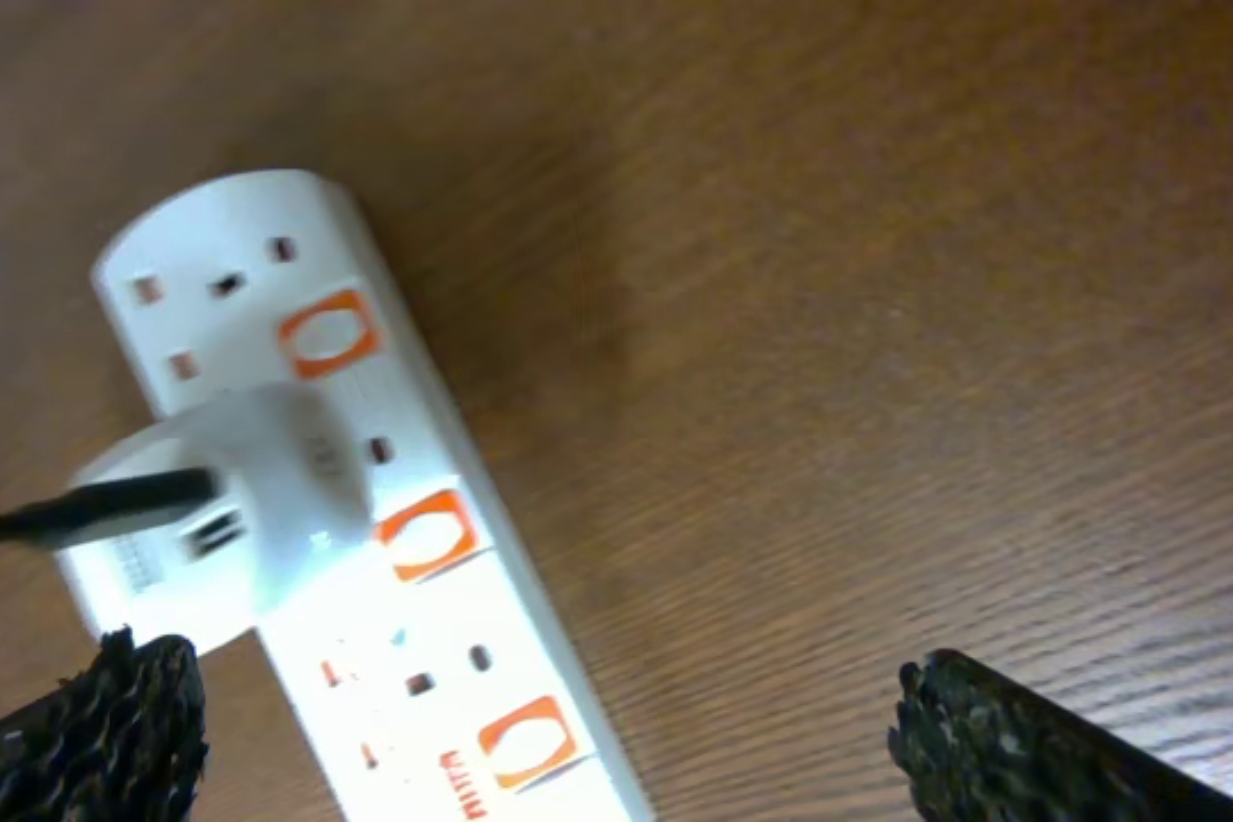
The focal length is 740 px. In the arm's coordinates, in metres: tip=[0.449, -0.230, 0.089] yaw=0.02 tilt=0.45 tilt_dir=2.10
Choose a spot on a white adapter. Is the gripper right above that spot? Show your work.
White adapter: at (350, 551)
Going straight down, the gripper lands at: (653, 531)
Gap right in the picture: about -0.062 m
Gap up in the picture: about 0.000 m
Picture right, in the arm's axes = (cos(yaw), sin(yaw)) = (cos(0.02), sin(0.02)) = (1.000, 0.020)
Picture up, in the arm's axes = (-sin(yaw), cos(yaw)) = (-0.020, 1.000)
Move = gap right * picture right + gap up * picture up = -0.062 * (1.000, 0.020) + 0.000 * (-0.020, 1.000) = (-0.062, -0.001) m
Goal = tip + move = (0.449, -0.230) + (-0.062, -0.001) = (0.387, -0.231) m
Length of the move = sqrt((-0.062)^2 + (-0.001)^2) = 0.062 m
Lined up (within 0.02 m)? 0.062 >= 0.02, so no
